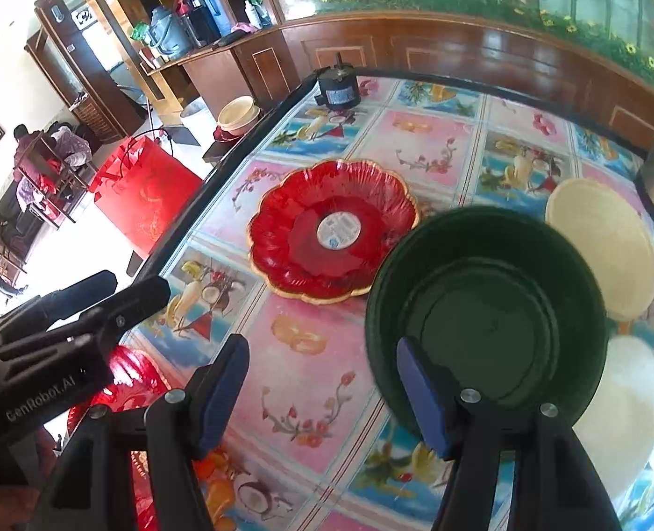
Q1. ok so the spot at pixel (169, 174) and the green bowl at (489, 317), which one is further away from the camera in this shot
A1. spot at pixel (169, 174)

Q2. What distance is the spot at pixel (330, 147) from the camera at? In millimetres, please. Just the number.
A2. 348

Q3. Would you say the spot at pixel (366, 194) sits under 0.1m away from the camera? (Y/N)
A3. N

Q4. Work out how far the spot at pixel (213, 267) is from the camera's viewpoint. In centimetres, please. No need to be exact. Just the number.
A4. 30

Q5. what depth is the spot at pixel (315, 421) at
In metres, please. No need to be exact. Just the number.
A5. 0.20

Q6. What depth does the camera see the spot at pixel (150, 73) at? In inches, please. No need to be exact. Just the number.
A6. 48

